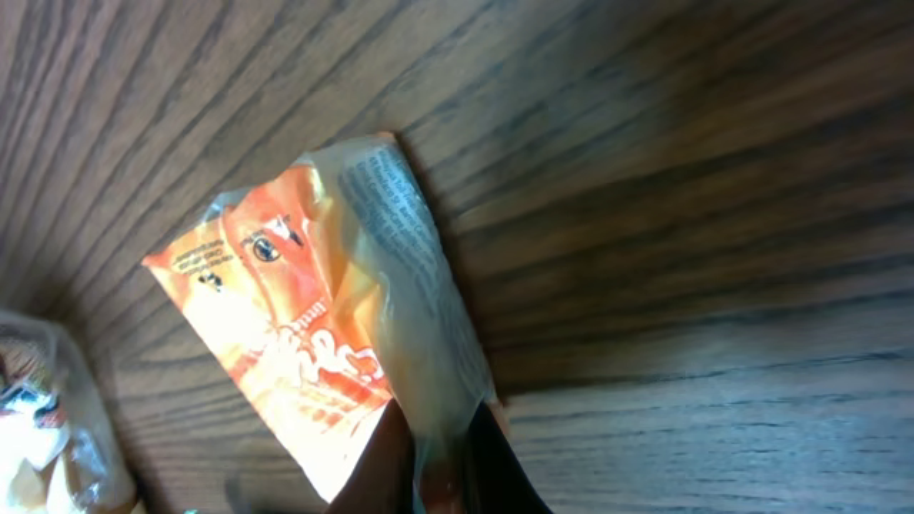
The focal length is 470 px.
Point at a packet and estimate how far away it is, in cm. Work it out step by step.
Location: (306, 280)
Edges: (258, 187), (456, 446)
Size in the image = sqrt((456 - 258)^2 + (446 - 187)^2) = 326 px
Real size: about 5.4 cm
Depth = focal length * real size / size in the image = 470 * 5.4 / 326 = 7.8 cm
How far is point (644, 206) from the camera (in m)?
0.074
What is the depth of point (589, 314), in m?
0.085
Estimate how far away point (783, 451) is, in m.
0.081
